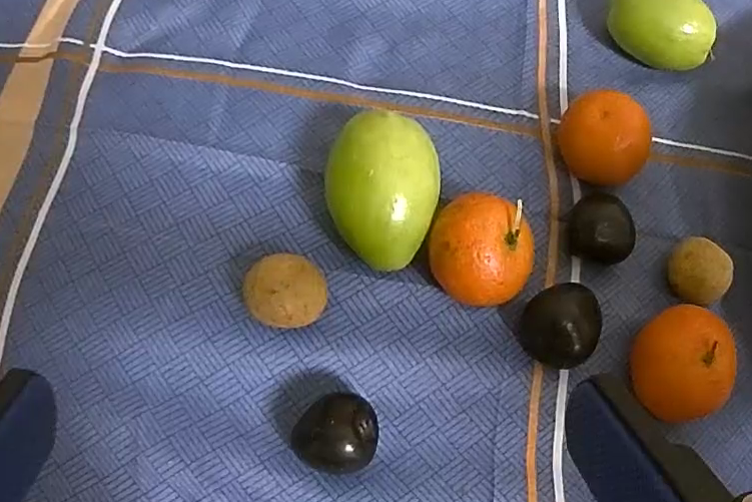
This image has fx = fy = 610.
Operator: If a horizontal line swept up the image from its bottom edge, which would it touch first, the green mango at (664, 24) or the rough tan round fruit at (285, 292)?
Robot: the rough tan round fruit
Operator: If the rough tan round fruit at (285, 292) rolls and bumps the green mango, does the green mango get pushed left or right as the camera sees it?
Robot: right
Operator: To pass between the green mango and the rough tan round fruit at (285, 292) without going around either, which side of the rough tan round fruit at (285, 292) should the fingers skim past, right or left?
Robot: right
